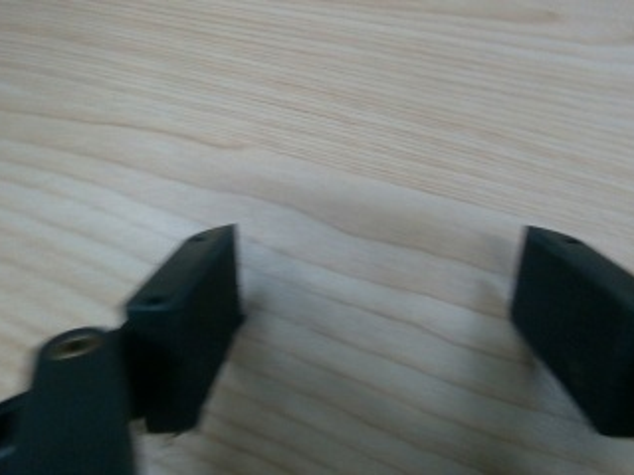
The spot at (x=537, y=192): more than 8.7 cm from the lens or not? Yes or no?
yes
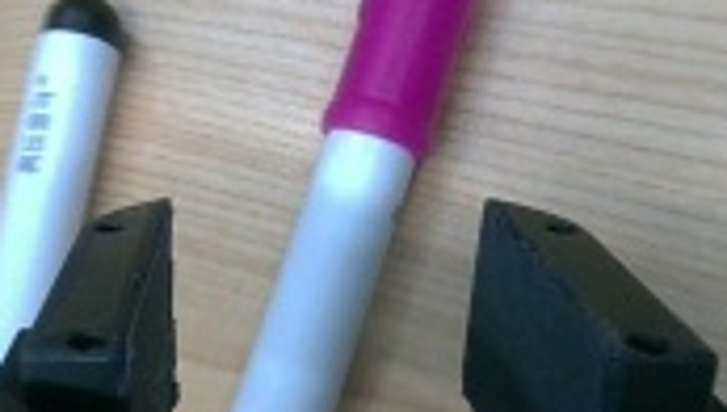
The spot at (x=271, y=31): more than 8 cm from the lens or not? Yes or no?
yes
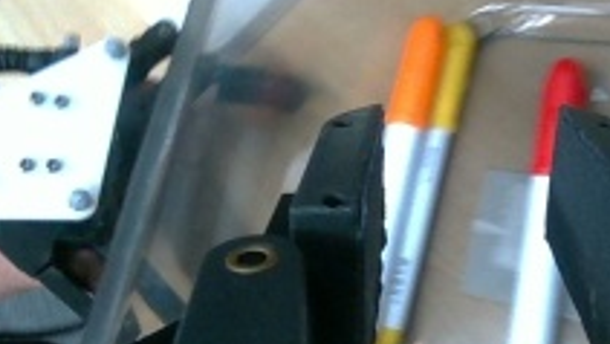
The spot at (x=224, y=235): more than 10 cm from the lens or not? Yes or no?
yes
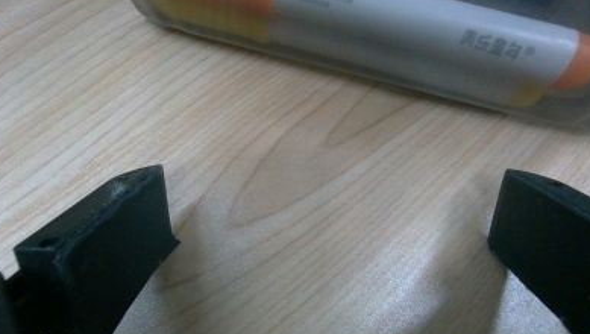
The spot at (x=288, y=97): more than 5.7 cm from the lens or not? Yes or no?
yes
